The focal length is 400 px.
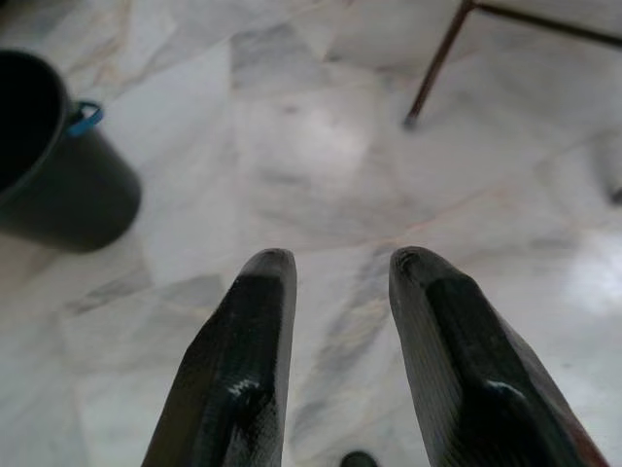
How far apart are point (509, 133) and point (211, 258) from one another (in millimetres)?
659

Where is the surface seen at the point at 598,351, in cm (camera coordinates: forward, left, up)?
(63.5, -45.2, -18.5)

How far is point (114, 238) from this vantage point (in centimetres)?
82.5

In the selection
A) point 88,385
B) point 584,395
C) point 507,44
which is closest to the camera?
point 584,395

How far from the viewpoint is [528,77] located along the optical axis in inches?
33.20

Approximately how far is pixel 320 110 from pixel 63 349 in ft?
2.353

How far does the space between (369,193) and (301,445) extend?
469 millimetres

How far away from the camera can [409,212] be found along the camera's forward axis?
78.1cm

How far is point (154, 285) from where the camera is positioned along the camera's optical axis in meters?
0.796

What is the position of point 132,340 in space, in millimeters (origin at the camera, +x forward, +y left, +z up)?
(770, 357, -203)

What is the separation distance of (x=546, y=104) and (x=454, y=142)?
21.3cm

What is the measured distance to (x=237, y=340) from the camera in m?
0.060

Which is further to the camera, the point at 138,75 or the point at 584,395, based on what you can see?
the point at 138,75

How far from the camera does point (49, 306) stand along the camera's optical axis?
812 mm

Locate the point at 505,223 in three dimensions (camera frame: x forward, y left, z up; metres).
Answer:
(0.767, -0.367, 0.024)

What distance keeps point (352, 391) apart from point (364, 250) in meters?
0.251

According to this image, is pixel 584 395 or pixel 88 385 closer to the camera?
pixel 584 395

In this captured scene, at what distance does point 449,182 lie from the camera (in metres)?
0.797

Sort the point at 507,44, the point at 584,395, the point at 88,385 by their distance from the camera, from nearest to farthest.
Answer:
the point at 584,395
the point at 88,385
the point at 507,44

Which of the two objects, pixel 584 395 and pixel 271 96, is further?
pixel 271 96

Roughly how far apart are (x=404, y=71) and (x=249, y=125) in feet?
1.185

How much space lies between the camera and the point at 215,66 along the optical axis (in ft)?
3.034

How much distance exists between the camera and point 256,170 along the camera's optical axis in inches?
32.78
